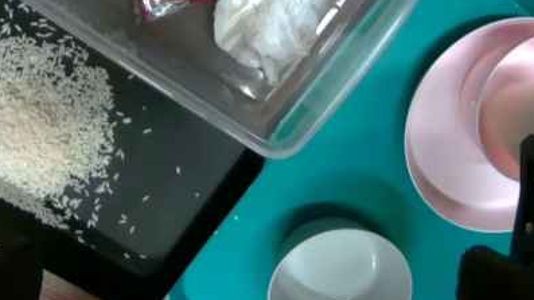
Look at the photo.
the move, not forward, that aims the claw at the black tray at pixel [132, 287] in metres?
=> Needs 0.105m to the left and 0.239m down to point at the black tray at pixel [132, 287].
I want to know how far the teal tray at pixel [345, 178] is from the camera. Measure in metres.
=> 0.386m.
If the gripper were to line up with the teal tray at pixel [345, 178], would it shift left or right?
=> That's right.
What's the forward offset of the black tray at pixel [132, 287] from the fingertips along the tool axis in metres?
=> Around 0.204m forward.
